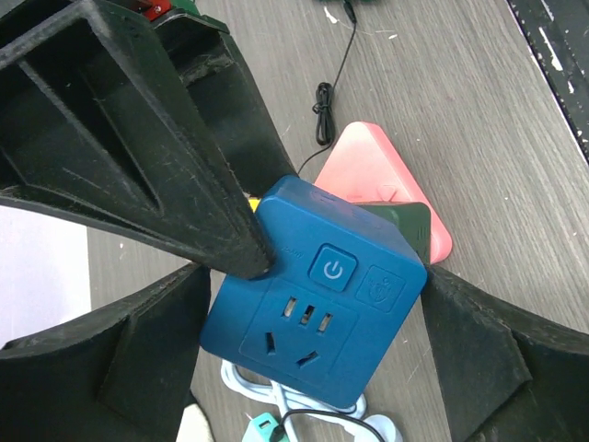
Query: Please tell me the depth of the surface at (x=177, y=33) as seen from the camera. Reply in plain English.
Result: The camera is 5.9 inches from the surface at (x=177, y=33).
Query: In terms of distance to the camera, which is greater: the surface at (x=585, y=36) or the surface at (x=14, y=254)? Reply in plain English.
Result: The surface at (x=14, y=254), it's more distant.
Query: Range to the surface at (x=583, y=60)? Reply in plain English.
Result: 10.8 inches.
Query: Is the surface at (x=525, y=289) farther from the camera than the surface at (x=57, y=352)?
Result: yep
